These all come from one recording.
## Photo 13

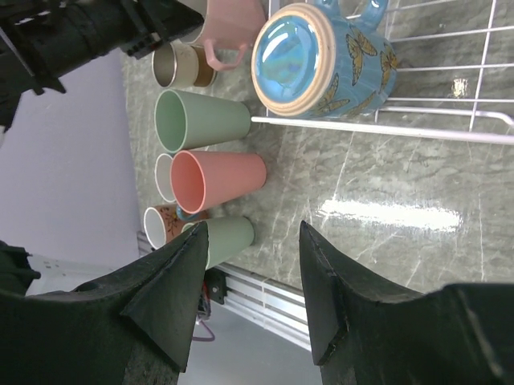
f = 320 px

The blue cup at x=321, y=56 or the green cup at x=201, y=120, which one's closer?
blue cup
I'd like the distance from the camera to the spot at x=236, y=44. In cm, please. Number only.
43.1
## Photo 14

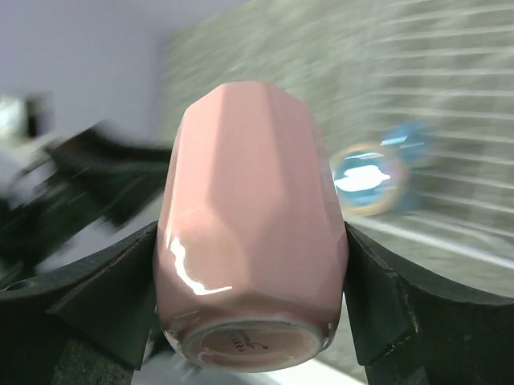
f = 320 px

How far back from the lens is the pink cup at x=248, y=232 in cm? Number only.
10.0
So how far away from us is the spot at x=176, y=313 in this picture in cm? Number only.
9.8
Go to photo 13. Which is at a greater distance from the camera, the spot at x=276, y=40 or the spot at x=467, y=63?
spot at x=467, y=63
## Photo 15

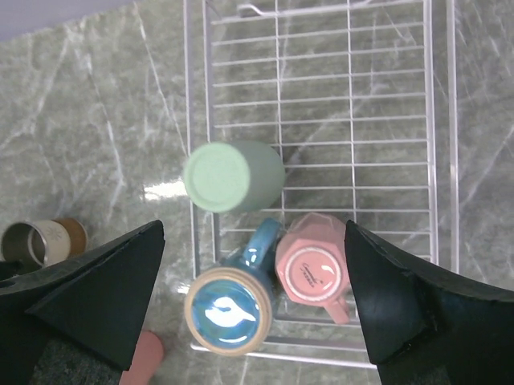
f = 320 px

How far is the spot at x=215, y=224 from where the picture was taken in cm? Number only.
44.8
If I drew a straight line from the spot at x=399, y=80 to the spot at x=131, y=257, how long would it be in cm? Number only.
39.3
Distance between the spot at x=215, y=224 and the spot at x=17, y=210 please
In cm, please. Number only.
35.0
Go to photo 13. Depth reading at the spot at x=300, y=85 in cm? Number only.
23.7
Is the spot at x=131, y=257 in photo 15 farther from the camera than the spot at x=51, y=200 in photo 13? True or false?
False.
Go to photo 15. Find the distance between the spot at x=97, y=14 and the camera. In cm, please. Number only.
47.7
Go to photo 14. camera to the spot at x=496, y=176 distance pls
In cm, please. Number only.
39.9
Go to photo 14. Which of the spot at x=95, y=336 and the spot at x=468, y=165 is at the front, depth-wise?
spot at x=95, y=336
